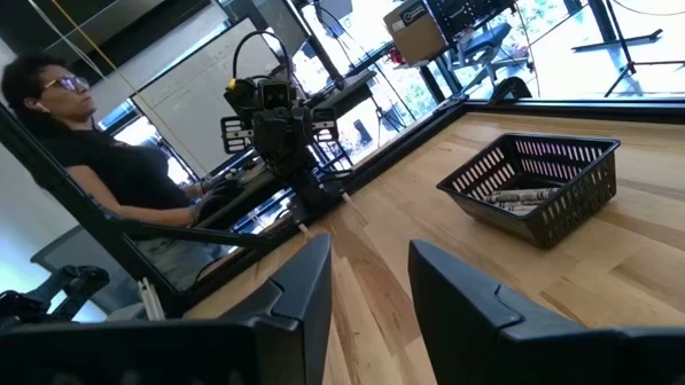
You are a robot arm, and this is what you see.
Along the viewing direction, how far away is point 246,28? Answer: 3.194 metres
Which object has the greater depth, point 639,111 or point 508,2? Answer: point 508,2
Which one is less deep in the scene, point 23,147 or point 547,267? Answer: point 547,267
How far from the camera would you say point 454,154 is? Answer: 0.634 metres
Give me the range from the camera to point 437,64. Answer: 3.438 metres
